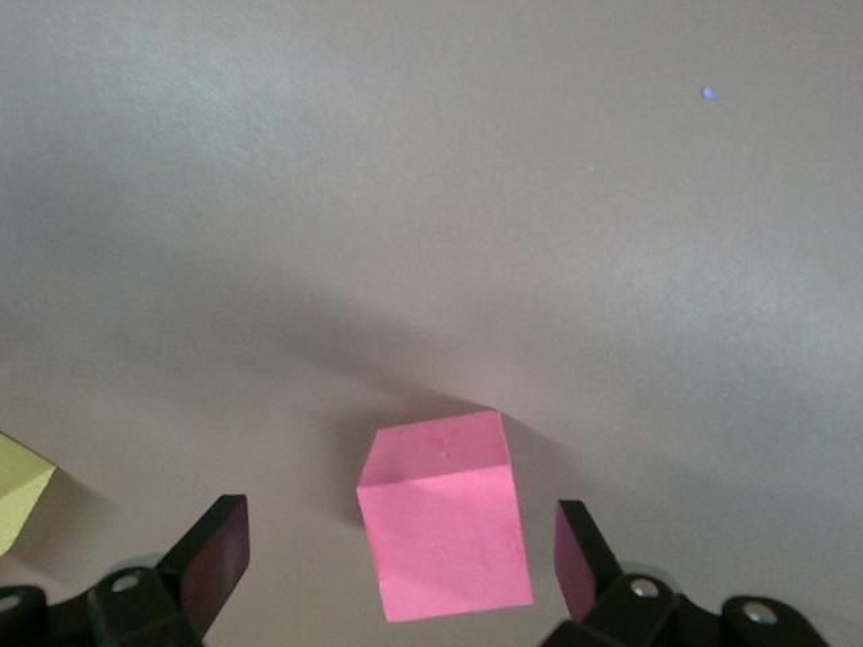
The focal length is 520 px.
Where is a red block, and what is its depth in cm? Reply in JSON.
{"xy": [445, 518], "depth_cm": 19.8}
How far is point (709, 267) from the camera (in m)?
0.230
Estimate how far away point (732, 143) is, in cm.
22.0
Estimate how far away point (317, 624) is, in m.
0.278
